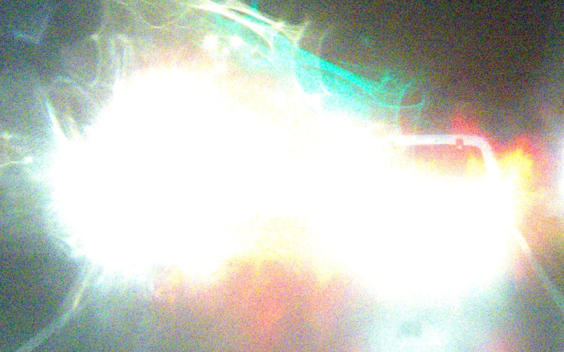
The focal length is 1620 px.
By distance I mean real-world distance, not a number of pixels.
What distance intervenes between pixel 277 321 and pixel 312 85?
7.82 feet

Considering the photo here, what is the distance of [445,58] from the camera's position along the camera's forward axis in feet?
53.2

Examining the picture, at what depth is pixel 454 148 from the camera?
53.5ft

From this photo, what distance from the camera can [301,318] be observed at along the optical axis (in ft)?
53.2

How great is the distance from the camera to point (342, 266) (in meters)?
16.4

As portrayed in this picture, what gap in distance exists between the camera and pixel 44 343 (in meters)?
13.9

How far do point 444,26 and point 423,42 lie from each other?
26 cm

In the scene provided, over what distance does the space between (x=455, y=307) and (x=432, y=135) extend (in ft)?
5.74

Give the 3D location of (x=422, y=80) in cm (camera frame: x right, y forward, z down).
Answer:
(142, 1631, -96)

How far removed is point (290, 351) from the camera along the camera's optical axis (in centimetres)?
1613

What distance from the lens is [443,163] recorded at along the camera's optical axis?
16266 millimetres

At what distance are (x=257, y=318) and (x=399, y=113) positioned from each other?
2502 mm

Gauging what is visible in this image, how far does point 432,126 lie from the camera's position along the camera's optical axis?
53.3 ft

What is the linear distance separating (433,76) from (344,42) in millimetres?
956

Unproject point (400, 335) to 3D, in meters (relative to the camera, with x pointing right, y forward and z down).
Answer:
(1.19, 16.16, 1.59)

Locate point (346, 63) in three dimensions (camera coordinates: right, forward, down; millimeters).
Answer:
(649, 16336, -1128)

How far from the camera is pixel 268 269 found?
16.3 meters

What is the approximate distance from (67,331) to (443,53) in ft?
15.3
